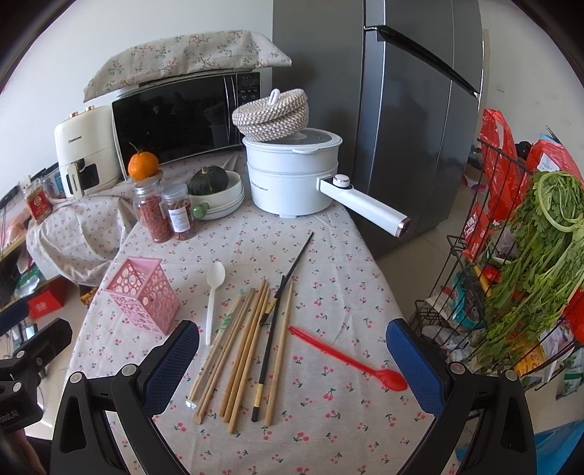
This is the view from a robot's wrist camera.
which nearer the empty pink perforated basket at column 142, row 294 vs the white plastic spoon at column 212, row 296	the empty pink perforated basket
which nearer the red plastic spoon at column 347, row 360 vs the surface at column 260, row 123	the red plastic spoon at column 347, row 360
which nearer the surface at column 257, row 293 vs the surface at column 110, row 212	the surface at column 257, row 293
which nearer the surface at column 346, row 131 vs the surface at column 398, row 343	the surface at column 398, row 343
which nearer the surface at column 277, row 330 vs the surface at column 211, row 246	the surface at column 277, row 330
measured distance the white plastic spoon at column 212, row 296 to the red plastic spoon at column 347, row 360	23 centimetres
